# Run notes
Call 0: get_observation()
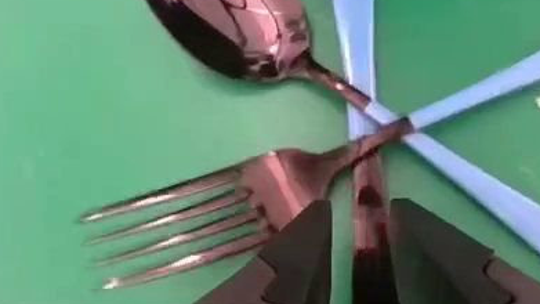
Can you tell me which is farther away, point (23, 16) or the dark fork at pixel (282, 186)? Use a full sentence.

Of point (23, 16) and the dark fork at pixel (282, 186), the more remote from the camera is point (23, 16).

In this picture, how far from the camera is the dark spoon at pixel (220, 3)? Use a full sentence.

The image puts the dark spoon at pixel (220, 3) at a depth of 14 centimetres.

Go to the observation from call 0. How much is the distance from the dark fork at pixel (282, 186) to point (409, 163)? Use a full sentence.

The distance of the dark fork at pixel (282, 186) from point (409, 163) is about 4 centimetres.

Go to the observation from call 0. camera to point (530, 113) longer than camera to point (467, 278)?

Yes.

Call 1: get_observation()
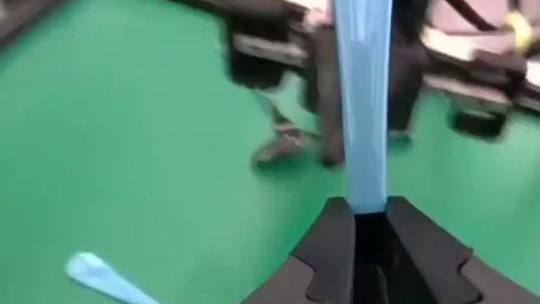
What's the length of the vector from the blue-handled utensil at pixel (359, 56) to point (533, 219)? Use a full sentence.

Taking depth into account, the blue-handled utensil at pixel (359, 56) and point (533, 219) are 46 centimetres apart.

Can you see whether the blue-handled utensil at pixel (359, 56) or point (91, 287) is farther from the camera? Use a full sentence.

Out of the blue-handled utensil at pixel (359, 56) and point (91, 287), the one further from the camera is point (91, 287).

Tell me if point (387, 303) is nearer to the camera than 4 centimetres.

No.

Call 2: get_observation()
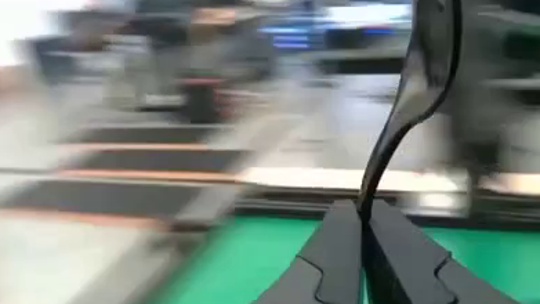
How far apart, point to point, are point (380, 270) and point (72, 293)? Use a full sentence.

The straight-line distance between point (380, 270) and point (72, 293) is 214 centimetres.

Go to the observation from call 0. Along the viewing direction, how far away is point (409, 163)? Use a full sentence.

By my estimate, point (409, 163) is 13 centimetres from the camera.

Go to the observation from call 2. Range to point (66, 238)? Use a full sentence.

Point (66, 238) appears at a camera distance of 244 centimetres.

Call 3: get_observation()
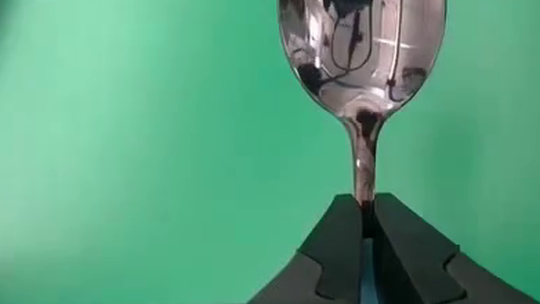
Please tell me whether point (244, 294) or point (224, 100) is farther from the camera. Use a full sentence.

Of the pair point (244, 294) and point (224, 100), the one farther out is point (224, 100).

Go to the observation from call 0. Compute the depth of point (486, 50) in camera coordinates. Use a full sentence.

The range from the camera to point (486, 50) is 13 centimetres.

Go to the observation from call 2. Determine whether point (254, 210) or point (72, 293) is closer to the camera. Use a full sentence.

The nearer to the camera, of point (254, 210) and point (72, 293), is point (254, 210).

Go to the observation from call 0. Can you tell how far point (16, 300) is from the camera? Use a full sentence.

The range from the camera to point (16, 300) is 15 centimetres.

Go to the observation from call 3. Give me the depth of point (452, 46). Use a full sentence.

By my estimate, point (452, 46) is 19 centimetres from the camera.

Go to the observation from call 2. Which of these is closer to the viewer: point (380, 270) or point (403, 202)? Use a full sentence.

In the comparison between point (380, 270) and point (403, 202), the closer to the camera is point (380, 270).

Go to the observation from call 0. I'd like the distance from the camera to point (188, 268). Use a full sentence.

Looking through the camera, point (188, 268) is about 14 centimetres away.

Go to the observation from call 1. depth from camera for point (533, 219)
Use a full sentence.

The distance from the camera to point (533, 219) comes out to 46 centimetres.

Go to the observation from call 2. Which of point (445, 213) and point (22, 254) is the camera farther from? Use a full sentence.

Of point (445, 213) and point (22, 254), the more distant from the viewpoint is point (22, 254).

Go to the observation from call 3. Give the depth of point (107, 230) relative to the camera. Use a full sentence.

The distance from the camera to point (107, 230) is 25 centimetres.

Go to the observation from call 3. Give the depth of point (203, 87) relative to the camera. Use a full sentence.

Point (203, 87) sits 25 centimetres from the camera.

